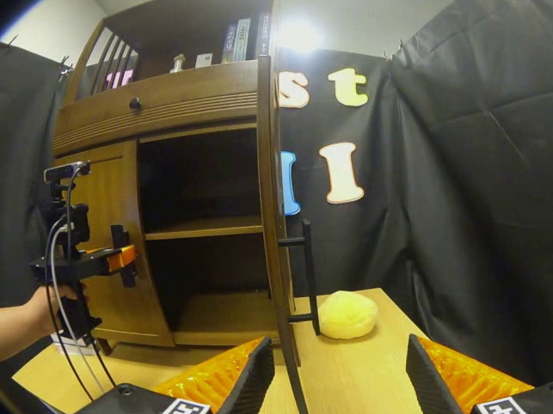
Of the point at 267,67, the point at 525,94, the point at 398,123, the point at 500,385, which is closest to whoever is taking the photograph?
the point at 500,385

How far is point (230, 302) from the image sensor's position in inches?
31.17

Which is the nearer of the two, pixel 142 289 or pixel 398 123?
pixel 142 289

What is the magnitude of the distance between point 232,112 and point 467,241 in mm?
856

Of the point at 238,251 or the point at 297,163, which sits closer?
the point at 238,251

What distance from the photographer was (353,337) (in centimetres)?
66.5

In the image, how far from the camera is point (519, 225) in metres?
0.510

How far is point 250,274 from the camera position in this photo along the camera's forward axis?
0.955 meters

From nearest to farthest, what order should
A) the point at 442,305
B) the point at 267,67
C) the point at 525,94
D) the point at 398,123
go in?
the point at 267,67, the point at 525,94, the point at 442,305, the point at 398,123

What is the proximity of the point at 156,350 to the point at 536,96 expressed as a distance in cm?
128.8

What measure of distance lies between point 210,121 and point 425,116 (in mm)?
871

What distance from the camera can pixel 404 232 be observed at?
1155mm

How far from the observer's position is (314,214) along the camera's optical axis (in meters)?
1.297

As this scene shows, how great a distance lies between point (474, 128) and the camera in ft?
2.184

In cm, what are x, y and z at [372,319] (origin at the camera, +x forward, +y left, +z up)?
(65.4, -24.8, -34.8)

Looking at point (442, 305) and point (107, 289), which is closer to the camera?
point (107, 289)

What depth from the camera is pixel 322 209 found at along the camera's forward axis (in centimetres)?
129.6

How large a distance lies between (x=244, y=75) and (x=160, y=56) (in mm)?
633

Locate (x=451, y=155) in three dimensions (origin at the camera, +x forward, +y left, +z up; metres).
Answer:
(0.803, -0.589, 0.215)

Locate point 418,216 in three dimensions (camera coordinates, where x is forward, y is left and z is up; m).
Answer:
(1.014, -0.571, -0.037)

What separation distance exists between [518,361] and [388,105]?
1423 mm

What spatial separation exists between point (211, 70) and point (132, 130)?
0.700 feet

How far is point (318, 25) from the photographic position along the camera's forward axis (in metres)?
1.352
